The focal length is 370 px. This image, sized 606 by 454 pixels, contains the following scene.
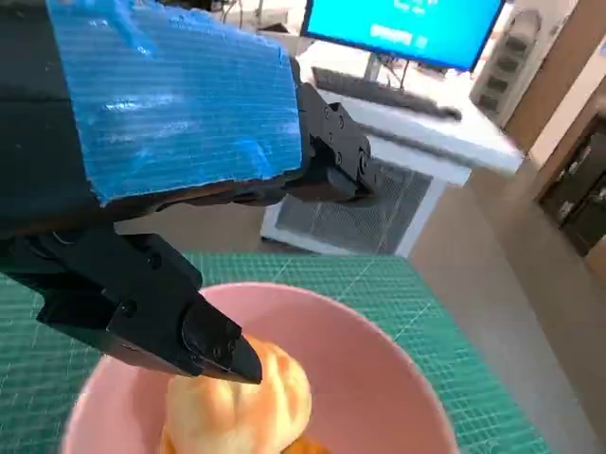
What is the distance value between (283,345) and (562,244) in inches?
110.42

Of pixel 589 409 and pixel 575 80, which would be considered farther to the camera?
pixel 575 80

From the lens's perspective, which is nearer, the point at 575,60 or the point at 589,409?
the point at 589,409

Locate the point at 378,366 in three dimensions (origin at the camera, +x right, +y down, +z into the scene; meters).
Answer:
(0.052, 0.094, 0.253)

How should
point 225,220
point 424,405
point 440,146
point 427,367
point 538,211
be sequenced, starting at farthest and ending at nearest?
point 538,211 > point 225,220 > point 440,146 > point 427,367 > point 424,405

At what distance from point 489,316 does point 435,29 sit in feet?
3.835

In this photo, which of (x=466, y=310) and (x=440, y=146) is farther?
(x=466, y=310)

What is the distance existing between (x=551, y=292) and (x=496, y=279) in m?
0.321

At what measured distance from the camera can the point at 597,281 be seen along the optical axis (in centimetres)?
216.2

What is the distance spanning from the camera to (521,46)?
3603 mm

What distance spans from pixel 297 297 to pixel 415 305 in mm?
238

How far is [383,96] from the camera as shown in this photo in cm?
107.4

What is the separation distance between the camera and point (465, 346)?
41.2 cm

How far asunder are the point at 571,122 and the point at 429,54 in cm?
265.5

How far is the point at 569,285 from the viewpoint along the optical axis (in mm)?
2014

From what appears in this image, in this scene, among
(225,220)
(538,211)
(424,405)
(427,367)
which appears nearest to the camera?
(424,405)

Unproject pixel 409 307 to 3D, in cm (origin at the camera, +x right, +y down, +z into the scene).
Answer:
(12.9, 9.4, 44.6)

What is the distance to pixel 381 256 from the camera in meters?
0.525

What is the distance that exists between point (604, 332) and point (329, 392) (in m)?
2.068

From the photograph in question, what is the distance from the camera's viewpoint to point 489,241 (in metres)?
2.153

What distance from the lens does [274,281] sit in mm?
419

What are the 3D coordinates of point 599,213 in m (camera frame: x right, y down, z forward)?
(1.931, -0.105, 2.383)

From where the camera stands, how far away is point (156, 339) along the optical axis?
0.263 ft
